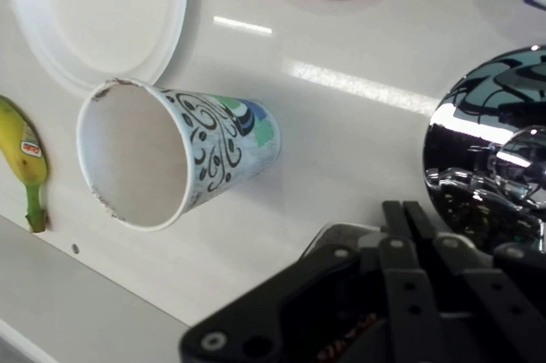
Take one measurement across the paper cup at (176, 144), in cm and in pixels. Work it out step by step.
True size ≈ 7.9 cm
Edge pixels: (161, 228), (186, 92)
Size in the image = √((186 - 161)² + (228 - 92)²) = 138 px
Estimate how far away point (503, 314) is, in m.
0.09
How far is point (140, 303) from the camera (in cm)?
40.5
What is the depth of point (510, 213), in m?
0.24
